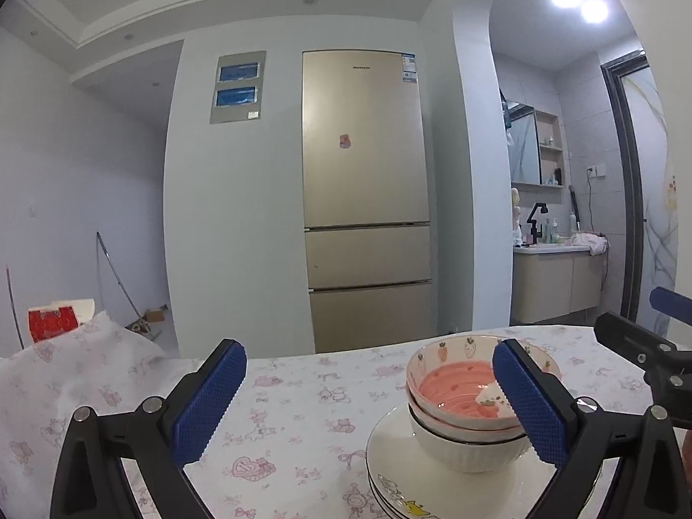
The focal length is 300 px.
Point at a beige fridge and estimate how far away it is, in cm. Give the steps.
Pixel: (366, 210)
Edges: (304, 202), (427, 196)
Apparent span = sqrt((427 - 304)^2 + (202 - 196)^2) = 123 px
Actual span ≈ 50.9 cm
Distance from the camera = focal length * actual span / apparent span = 300 * 50.9 / 123 = 124.1 cm
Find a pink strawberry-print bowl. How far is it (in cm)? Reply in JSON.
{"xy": [449, 376], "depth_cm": 25.2}
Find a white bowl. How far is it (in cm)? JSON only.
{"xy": [463, 457], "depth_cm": 16.5}
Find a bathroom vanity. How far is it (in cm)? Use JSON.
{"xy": [557, 280], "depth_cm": 146.3}
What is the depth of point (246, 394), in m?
0.37
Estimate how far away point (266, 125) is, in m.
1.56
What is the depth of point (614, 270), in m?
1.56
